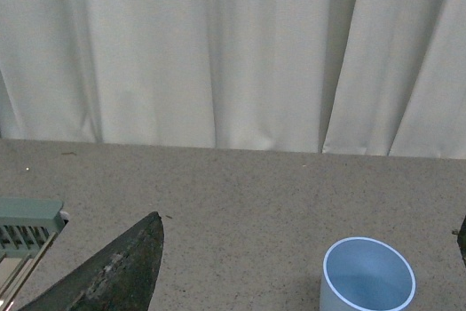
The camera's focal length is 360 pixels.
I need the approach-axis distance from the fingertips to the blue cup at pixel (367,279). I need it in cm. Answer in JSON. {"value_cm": 16.9}
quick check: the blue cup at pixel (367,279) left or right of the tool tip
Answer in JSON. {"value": "right"}
